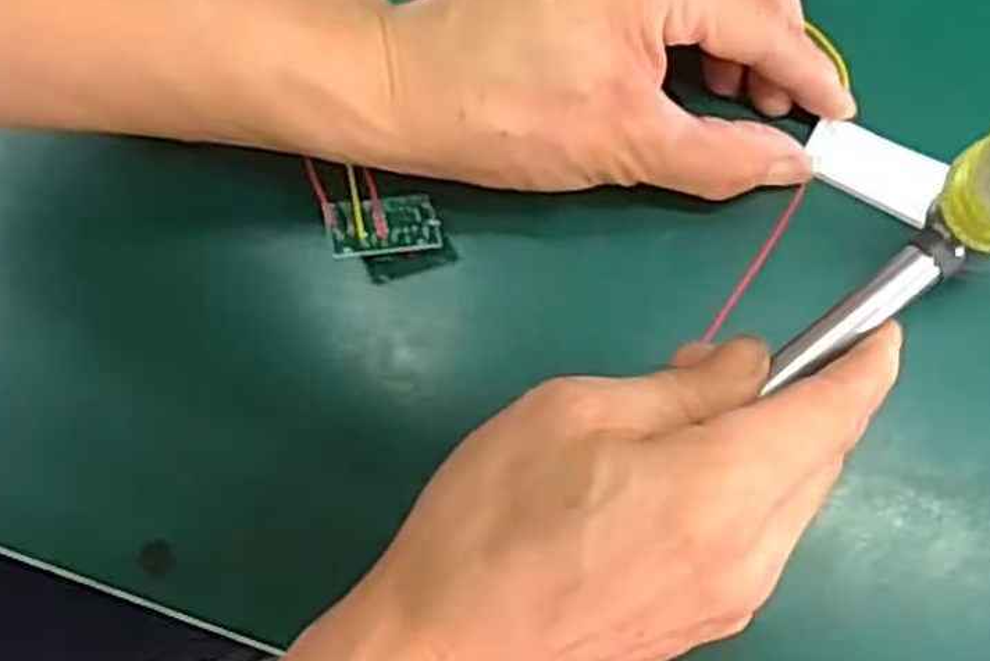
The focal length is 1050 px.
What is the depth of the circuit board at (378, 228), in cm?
35.2
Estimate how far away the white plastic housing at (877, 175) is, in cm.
35.5
